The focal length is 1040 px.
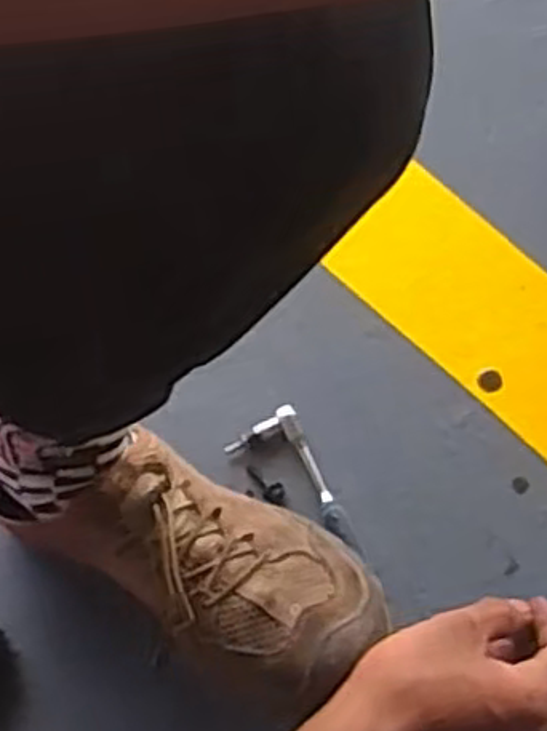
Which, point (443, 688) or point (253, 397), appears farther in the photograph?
point (253, 397)

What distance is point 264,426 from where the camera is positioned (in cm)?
68.7

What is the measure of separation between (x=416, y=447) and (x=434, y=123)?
0.787ft

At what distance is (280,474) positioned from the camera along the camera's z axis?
0.680 meters

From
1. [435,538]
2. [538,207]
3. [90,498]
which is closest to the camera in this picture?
[90,498]

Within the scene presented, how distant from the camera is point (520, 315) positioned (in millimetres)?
705

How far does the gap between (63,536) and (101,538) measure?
0.104 ft

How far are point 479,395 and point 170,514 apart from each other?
0.787ft

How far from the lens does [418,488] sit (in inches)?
26.59

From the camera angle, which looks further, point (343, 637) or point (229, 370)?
point (229, 370)

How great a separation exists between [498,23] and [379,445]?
0.332 metres

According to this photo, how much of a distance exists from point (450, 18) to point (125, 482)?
43.2 cm

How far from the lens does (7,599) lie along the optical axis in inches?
26.74

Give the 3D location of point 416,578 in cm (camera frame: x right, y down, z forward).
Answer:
(9.1, 13.6, 65.2)

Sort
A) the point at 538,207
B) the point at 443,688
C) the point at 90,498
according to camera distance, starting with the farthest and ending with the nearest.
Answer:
the point at 538,207 → the point at 90,498 → the point at 443,688

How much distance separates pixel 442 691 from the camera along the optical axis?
0.502m

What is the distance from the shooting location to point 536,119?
750mm

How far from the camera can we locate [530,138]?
2.449 feet

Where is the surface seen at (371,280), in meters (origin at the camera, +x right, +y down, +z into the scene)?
(0.069, -0.058, 0.719)

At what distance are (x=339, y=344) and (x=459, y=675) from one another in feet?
0.873

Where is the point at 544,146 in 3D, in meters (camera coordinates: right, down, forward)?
(0.196, -0.158, 0.744)

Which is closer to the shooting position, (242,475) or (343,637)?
(343,637)

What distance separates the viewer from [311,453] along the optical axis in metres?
0.679
